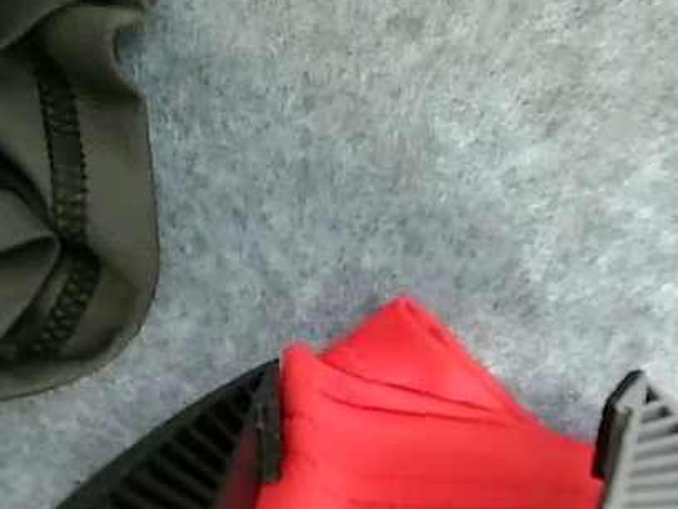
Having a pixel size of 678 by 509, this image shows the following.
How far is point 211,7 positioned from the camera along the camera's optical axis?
14.2 centimetres

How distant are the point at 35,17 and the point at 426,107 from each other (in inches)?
2.76

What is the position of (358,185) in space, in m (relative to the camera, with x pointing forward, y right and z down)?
(0.142, 0.004, -0.013)

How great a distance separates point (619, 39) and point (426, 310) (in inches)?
2.49

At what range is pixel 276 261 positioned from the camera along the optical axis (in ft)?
0.46

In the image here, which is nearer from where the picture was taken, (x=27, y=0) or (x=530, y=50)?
(x=27, y=0)

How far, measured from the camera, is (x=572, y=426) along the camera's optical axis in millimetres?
142

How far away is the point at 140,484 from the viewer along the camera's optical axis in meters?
0.10

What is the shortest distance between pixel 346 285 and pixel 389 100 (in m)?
0.04

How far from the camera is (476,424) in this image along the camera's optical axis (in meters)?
0.13

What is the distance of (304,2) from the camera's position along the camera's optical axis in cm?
14.3

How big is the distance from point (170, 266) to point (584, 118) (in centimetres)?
8.3

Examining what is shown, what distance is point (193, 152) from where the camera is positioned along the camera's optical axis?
0.462 feet

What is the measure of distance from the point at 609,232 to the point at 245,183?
0.07 meters

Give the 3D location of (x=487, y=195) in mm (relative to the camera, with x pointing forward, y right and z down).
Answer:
(143, 28, -11)

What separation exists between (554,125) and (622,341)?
1.68 inches

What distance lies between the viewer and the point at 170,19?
14.2 cm

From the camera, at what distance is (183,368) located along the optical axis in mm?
139

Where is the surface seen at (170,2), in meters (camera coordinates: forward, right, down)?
(0.142, -0.032, -0.047)
